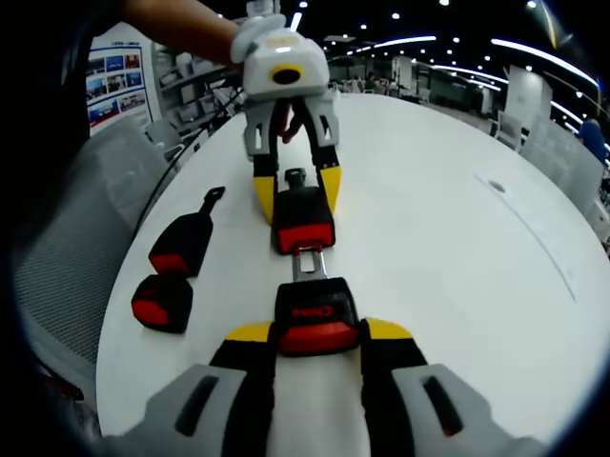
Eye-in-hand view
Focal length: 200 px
[INFO] less depth (the surface at (x=286, y=187) vs the surface at (x=413, y=200)): The surface at (x=413, y=200).
[INFO] depth reading for the surface at (x=451, y=355): 9.5 cm.
[INFO] dist the surface at (x=400, y=95) to the surface at (x=413, y=200): 559.7 cm.
[INFO] camera depth of the surface at (x=209, y=153): 41.4 cm.
[INFO] measured depth of the surface at (x=400, y=95): 395.1 cm.
